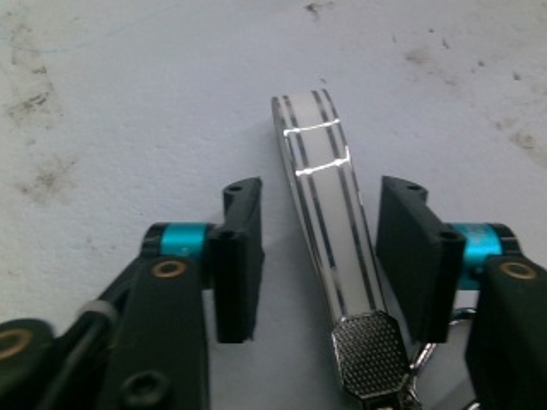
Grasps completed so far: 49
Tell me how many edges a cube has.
A cube has 12 edges.
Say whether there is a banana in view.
No, there isn't
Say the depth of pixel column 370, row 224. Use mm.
104
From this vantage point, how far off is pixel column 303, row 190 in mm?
100
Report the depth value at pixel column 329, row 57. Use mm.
148
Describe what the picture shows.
Two black gripper fingers with teal parts are positioned on either side of a white and silver striped strap with a textured metal end and a metal ring, lying on a scuffed pale surface.
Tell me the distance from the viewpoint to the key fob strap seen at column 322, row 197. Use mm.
99
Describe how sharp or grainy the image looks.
Slightly soft and grainy
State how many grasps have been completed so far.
49 grasps
